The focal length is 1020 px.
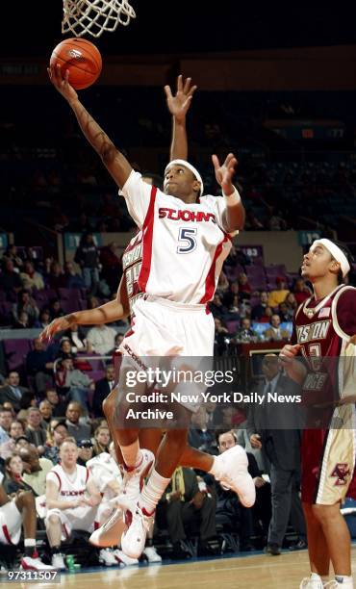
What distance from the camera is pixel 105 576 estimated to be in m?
9.81

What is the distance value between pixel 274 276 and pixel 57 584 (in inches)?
470

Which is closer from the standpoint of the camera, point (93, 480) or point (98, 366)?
point (93, 480)

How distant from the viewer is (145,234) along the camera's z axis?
20.6 feet

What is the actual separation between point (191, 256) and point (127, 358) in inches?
28.7

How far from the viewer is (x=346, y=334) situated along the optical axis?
684cm

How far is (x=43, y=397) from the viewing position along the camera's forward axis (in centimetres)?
1421

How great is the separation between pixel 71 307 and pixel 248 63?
1216cm

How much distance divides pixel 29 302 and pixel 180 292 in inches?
390

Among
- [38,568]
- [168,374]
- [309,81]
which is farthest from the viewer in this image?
[309,81]

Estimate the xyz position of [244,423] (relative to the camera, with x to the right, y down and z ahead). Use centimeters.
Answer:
(77, 149, 1174)

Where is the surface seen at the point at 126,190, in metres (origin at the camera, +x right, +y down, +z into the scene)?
(-0.31, -0.64, 6.22)

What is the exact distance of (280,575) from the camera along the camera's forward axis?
30.4 feet

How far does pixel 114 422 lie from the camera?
624 centimetres

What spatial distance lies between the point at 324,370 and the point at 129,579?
3532 millimetres

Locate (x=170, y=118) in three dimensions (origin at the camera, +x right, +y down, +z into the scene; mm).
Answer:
(-192, -4669, 27094)

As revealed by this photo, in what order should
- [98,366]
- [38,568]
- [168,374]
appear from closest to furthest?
[168,374]
[38,568]
[98,366]

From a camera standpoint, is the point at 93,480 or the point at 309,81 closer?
the point at 93,480

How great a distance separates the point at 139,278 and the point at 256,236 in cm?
1567

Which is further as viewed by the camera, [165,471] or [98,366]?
[98,366]

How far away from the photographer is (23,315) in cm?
1548

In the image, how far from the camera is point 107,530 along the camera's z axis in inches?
250

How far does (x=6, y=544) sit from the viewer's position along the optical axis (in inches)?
412
